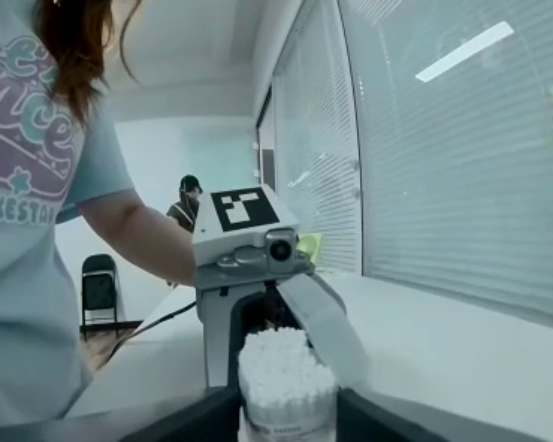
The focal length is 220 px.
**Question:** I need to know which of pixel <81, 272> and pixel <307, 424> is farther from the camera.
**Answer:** Pixel <81, 272>

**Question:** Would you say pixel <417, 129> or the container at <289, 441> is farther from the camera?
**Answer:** Pixel <417, 129>

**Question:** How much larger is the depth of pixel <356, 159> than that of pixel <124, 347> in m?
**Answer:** 0.496 m

